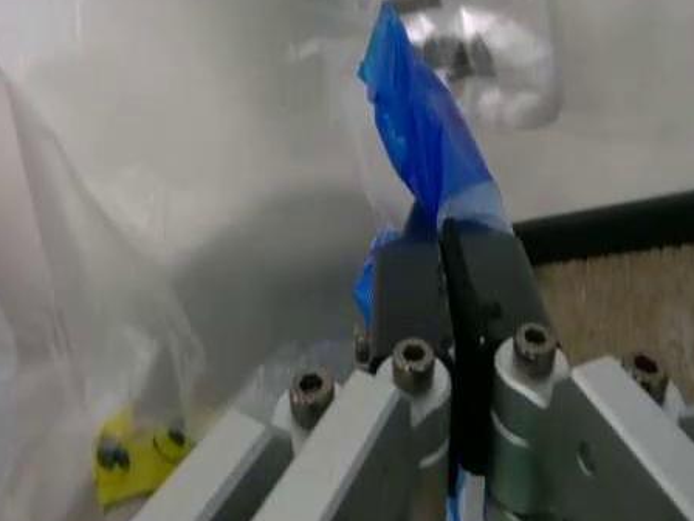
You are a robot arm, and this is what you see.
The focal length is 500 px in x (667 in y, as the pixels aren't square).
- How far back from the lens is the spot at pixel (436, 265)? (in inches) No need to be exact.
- about 4 inches
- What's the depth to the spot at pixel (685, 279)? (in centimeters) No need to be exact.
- about 49 centimeters
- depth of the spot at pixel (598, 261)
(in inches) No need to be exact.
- about 21 inches
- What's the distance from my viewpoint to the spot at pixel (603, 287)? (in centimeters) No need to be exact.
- about 52 centimeters
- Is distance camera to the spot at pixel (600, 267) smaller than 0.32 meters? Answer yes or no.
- no
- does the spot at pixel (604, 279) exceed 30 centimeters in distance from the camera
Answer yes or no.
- yes
